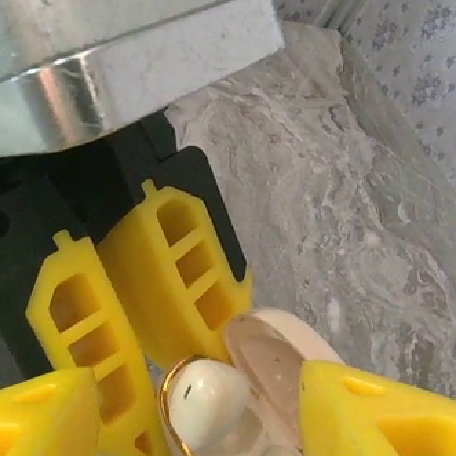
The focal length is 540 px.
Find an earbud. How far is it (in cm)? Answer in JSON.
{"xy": [211, 391], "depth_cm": 11.2}
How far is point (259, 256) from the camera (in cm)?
44.9
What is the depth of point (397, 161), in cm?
62.4
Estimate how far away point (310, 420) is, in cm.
8.6
